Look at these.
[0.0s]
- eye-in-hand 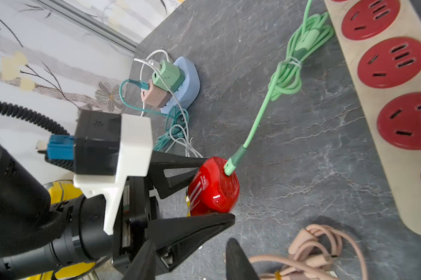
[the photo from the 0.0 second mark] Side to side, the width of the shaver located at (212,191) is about 48 mm.
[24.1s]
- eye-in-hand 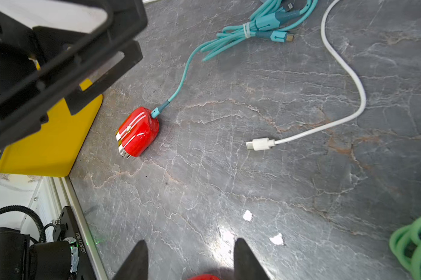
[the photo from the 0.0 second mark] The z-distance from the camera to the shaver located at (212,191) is 170 mm.
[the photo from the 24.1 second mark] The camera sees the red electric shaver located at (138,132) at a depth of 276 mm.
